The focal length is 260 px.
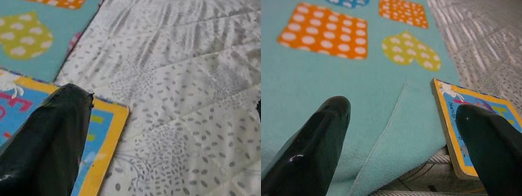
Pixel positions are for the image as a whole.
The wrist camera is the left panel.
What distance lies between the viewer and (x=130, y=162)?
278 mm

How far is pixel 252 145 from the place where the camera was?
0.307 meters

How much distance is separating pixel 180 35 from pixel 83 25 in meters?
0.172

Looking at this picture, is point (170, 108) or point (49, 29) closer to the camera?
point (170, 108)

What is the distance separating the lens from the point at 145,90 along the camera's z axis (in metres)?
0.355

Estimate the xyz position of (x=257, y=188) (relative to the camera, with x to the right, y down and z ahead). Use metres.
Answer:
(0.136, 0.097, 0.267)

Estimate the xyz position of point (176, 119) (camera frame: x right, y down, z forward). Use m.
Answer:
(0.059, 0.027, 0.325)

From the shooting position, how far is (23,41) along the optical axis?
0.397 meters

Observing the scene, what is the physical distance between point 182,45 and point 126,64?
0.379 ft

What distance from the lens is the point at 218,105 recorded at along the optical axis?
34.8 cm

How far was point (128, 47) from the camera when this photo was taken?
42.0cm

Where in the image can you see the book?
[22,119]

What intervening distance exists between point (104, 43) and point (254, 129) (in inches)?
10.21

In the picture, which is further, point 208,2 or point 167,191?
point 208,2

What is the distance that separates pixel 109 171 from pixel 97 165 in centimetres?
1.5

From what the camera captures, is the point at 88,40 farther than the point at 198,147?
Yes

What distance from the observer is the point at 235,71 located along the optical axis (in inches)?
15.98

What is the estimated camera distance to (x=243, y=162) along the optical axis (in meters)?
0.288
